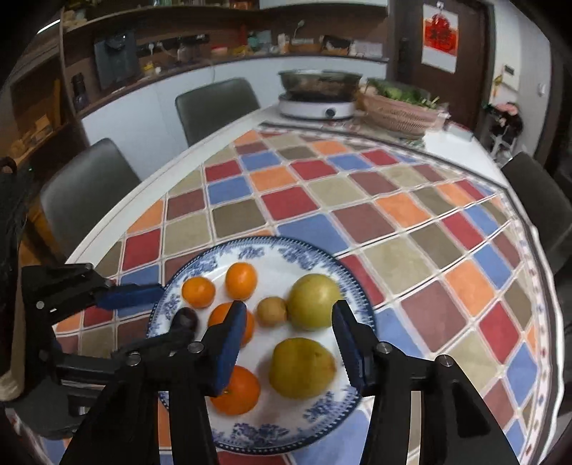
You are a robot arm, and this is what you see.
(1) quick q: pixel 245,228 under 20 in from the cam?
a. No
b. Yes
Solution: b
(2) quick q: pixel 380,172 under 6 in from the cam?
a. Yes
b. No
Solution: b
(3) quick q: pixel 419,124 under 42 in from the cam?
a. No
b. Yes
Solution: b
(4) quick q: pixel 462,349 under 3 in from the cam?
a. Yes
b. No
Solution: b
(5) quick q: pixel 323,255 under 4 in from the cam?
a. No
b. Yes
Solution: a
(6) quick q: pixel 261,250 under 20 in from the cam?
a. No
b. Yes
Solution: b
